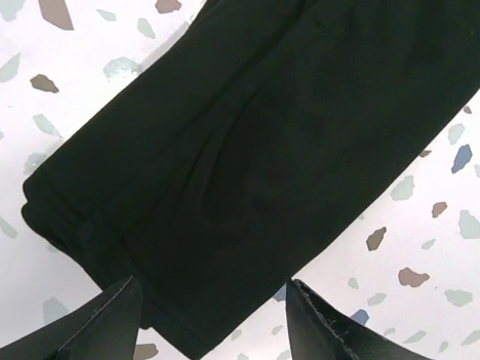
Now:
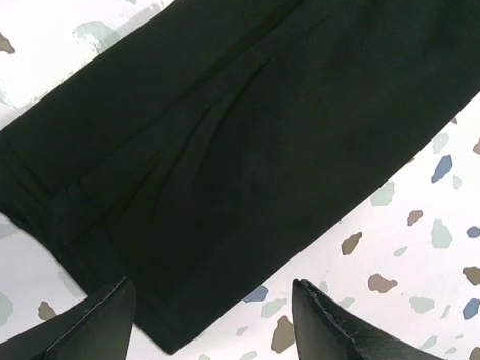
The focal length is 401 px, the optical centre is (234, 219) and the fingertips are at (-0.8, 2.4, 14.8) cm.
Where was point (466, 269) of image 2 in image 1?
out of view
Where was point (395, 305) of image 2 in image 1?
[430, 299]
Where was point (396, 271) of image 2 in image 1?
[426, 264]
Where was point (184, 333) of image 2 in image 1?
[206, 338]
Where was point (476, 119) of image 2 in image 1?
out of view
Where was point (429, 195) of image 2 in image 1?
[451, 186]
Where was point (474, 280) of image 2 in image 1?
out of view
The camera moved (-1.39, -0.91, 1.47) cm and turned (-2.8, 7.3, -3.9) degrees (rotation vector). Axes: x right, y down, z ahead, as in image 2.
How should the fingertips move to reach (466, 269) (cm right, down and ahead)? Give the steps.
Same point in image 1: out of view, so can't triangulate
Depth by eye ≈ 24.1 cm
Right of the camera ≈ 14.1 cm
Down from the camera ≈ 3.0 cm
Offset = (right, down, depth) − fingertips = (14.1, 3.0, 24.1) − (-0.8, 2.4, 14.8) = (14.9, 0.6, 9.3) cm
Between the fingers? no
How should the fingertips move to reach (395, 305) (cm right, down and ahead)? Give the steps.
Same point in image 1: (430, 299)
Lens distortion: small
With the camera's turn undone = (430, 299) rotated by (2.8, -7.3, 3.9) degrees = (364, 286)
Shift in x = 364 − 395 = -31 px
Pixels from centre = 364 − 234 = 130 px
Depth = (focal length × move right − pixels from centre × move ahead) / shift = (401 × (-1.39) − 130 × 1.47) / (-31) = (-557.39 − 191.1) / (-31) = -748.49 / (-31) = 24.1 cm
Right of the camera = (x − centre x) × depth / focal length = (395 − 234) × 24.1 / 401 = 9.7 cm
Down from the camera = (y − centre y) × depth / focal length = (305 − 219) × 24.1 / 401 = 5.2 cm
Offset = (right, down, depth) − fingertips = (9.7, 5.2, 24.1) − (-0.8, 2.4, 14.8) = (10.5, 2.8, 9.3) cm
Between the fingers? no
